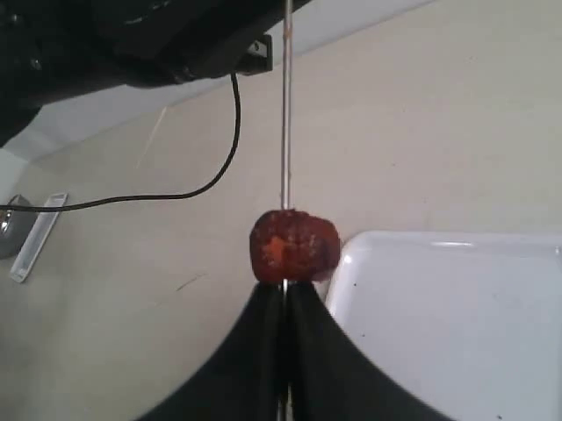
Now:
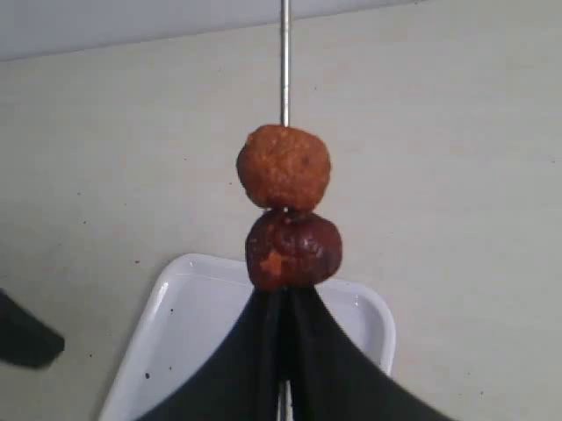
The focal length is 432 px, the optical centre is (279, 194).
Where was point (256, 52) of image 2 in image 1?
[400, 43]
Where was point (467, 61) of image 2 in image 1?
out of view
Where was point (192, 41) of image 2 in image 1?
[335, 50]
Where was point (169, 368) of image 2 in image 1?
[362, 334]
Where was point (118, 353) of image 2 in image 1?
hidden
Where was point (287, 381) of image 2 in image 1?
on the gripper
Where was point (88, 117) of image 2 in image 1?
[251, 134]
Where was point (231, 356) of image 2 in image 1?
on the gripper
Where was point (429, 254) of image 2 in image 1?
out of view
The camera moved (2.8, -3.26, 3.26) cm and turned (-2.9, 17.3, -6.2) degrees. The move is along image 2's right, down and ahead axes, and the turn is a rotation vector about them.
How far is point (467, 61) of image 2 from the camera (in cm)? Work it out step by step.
Same point in image 1: out of view, so can't triangulate
Depth by eye ≈ 33.2 cm
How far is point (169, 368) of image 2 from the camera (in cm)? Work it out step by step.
Same point in image 1: (362, 334)
Lens distortion: small
With the camera's turn undone = (362, 334) rotated by (2.9, -17.3, 6.2) degrees = (216, 310)
Shift in y = 310 − 368 = -58 px
Pixels from centre = 310 − 194 = 116 px
Depth = (focal length × move down − pixels from centre × move ahead) / shift = (432 × (-3.26) − 116 × 3.26) / (-58) = (-1408.32 − 378.16) / (-58) = -1786.48 / (-58) = 30.8 cm
